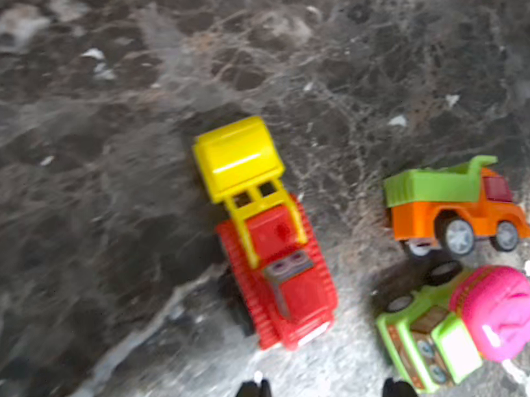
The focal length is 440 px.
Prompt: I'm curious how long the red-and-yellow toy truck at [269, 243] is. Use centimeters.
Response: approximately 6.7 centimeters

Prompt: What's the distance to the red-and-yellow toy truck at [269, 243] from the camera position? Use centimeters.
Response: approximately 13.5 centimeters

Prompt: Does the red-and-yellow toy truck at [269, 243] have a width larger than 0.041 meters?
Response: no

